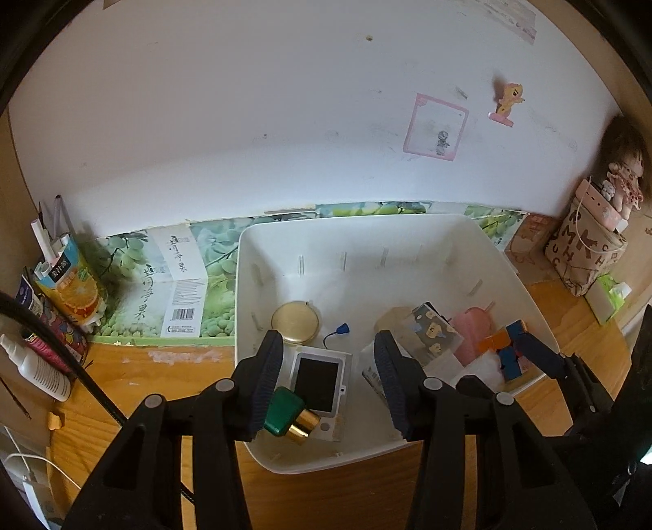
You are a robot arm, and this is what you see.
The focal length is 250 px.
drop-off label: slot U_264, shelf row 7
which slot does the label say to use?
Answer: the label says slot U_264.
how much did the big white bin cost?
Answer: can't tell that from the photo.
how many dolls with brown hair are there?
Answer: there's one doll with brown hair.
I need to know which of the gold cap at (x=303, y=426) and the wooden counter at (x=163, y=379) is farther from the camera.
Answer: the wooden counter
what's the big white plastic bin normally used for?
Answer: holding and storing small items.
